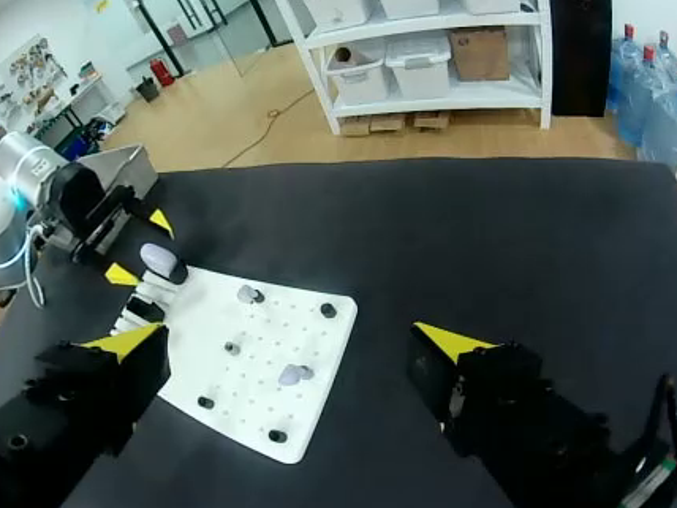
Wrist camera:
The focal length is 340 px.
The spot at column 117, row 18 lies at roughly 287.0 centimeters from the camera.
In this image, the depth of the spot at column 238, row 342 is roughly 31.1 centimeters.
Of the spot at column 212, row 197 and the spot at column 271, row 29, the camera is farther from the spot at column 271, row 29.
From the viewpoint of this photo, the spot at column 389, row 404 is 24.6 centimeters away.
By my estimate, the spot at column 369, row 78 is 144.7 centimeters from the camera.
The spot at column 381, row 472 lies at roughly 21.5 centimeters from the camera.
